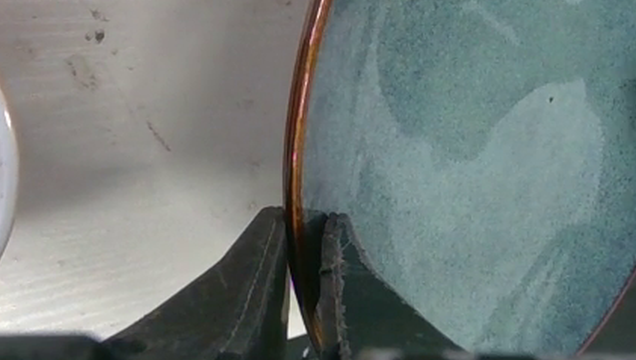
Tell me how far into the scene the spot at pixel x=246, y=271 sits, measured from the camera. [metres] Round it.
0.10
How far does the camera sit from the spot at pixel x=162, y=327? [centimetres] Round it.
8
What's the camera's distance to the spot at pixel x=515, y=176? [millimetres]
216
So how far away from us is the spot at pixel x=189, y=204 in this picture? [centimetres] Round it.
21
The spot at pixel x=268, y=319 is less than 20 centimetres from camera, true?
Yep.
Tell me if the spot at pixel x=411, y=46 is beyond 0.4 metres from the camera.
Nope.
